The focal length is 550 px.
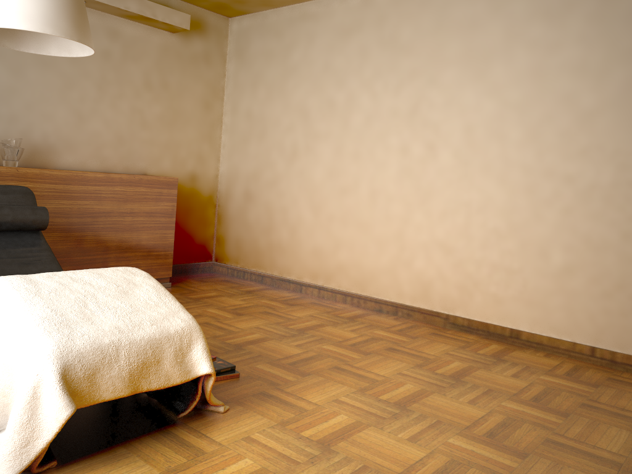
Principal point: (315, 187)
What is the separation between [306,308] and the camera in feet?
13.2

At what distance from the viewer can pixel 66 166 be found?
13.7 feet

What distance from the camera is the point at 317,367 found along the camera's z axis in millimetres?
2750

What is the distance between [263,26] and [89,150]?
1.90 meters

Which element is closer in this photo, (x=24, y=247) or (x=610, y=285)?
(x=24, y=247)

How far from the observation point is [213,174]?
5.26m

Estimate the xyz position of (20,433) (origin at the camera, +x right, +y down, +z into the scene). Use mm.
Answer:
(-860, 714, 1584)

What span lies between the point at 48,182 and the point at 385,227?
2.37 metres

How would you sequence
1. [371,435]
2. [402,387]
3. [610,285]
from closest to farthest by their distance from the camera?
1. [371,435]
2. [402,387]
3. [610,285]

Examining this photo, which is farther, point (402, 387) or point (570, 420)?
point (402, 387)

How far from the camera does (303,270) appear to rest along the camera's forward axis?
15.0 feet

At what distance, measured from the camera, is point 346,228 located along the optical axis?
4.31 meters

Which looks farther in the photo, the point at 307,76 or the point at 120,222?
the point at 307,76

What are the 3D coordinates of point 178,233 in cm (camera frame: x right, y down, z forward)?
(-126, 42, 500)

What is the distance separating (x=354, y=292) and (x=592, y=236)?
1.77 m

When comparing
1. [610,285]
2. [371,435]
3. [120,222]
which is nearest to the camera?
[371,435]

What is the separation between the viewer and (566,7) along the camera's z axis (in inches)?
130

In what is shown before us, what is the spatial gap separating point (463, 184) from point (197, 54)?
9.10 ft

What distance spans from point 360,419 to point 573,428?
2.87 ft

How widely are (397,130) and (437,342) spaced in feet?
5.06

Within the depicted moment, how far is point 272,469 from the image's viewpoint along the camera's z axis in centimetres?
175

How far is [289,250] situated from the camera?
4.69 metres

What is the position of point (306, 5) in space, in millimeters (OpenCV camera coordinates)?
(-82, -1560, 4672)
